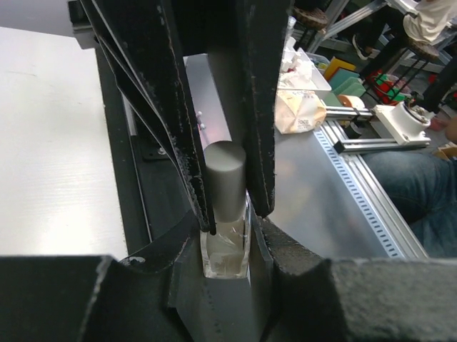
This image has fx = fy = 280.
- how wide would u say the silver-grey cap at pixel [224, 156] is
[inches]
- roughly 0.5 inches
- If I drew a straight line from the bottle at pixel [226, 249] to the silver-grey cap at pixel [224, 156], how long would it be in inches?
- roughly 1.7 inches
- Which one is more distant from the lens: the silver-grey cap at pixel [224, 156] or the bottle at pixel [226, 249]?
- the bottle
